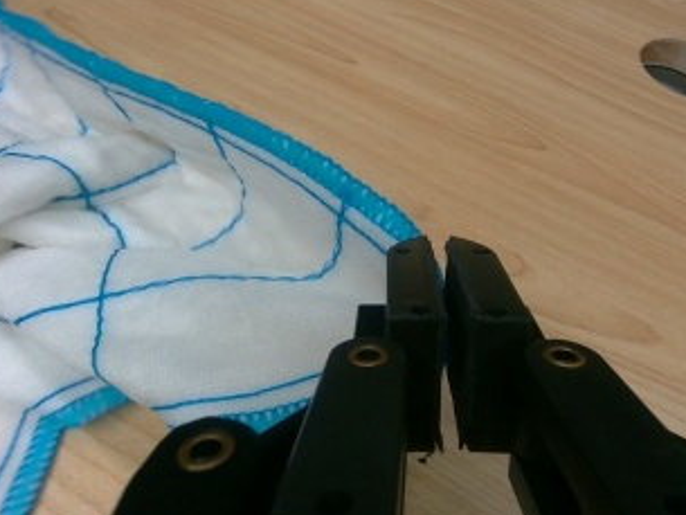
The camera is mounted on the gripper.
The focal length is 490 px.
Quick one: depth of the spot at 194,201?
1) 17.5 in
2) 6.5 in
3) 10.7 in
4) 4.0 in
2
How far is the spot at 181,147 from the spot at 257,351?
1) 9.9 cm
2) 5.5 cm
1
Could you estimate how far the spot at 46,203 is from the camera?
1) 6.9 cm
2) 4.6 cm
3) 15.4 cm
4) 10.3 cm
3
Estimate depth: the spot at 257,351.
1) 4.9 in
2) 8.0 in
1
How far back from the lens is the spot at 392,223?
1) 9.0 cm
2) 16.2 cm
2
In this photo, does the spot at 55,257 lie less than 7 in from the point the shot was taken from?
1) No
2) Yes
2
